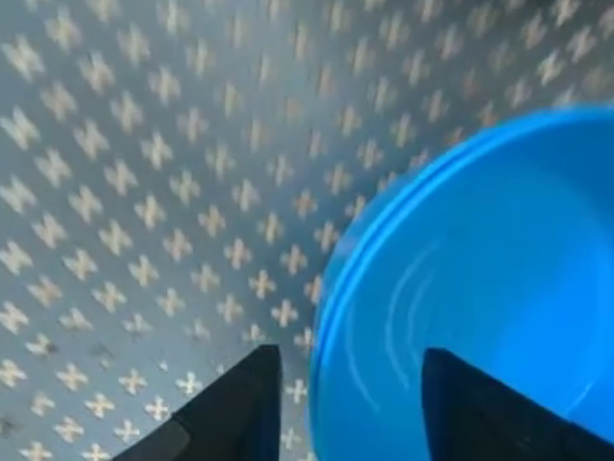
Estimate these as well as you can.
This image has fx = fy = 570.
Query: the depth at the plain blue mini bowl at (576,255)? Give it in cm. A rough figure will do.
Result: 15
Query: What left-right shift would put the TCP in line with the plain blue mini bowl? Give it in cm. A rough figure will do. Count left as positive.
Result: -6
